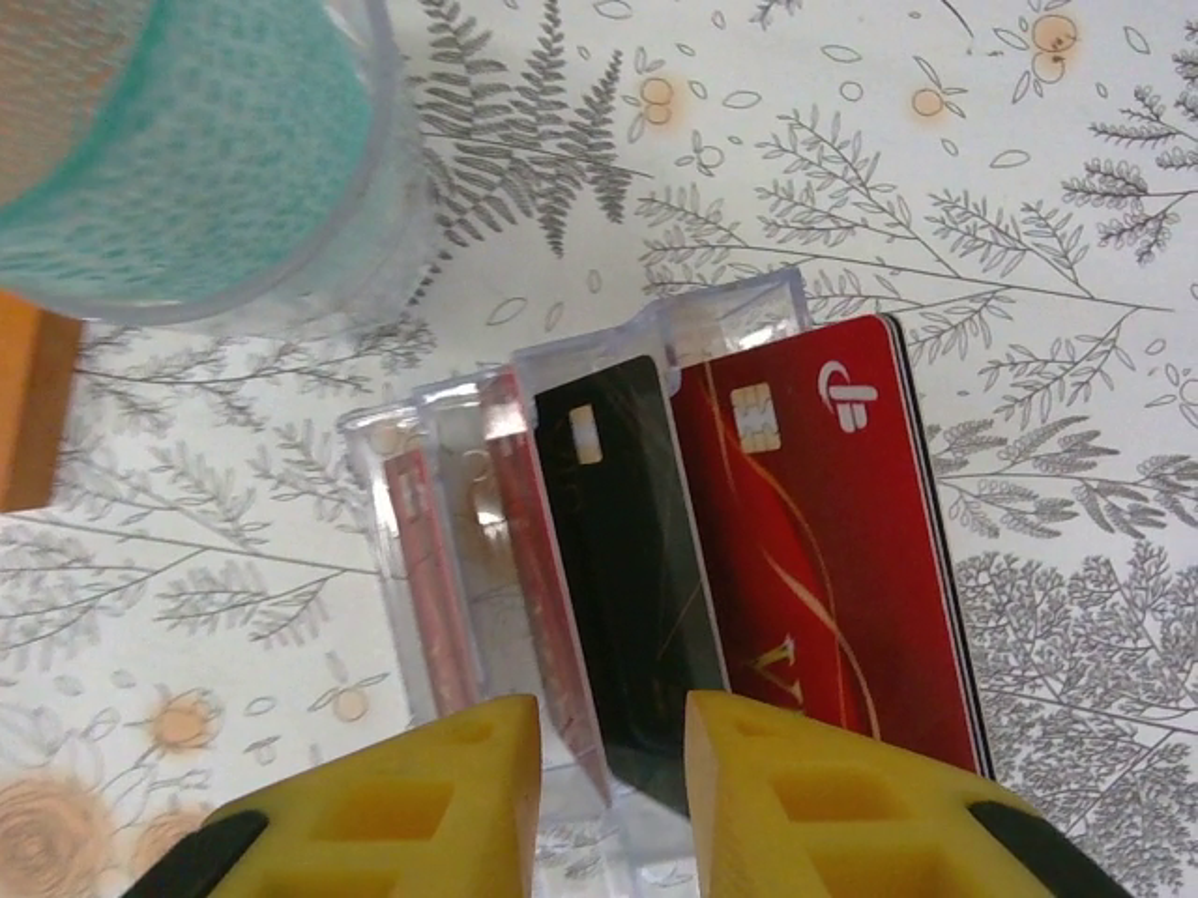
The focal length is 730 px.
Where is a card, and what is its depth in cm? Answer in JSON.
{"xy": [605, 429], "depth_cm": 13.5}
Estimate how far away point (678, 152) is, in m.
0.210
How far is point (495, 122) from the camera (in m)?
0.208
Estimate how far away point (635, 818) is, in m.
0.150
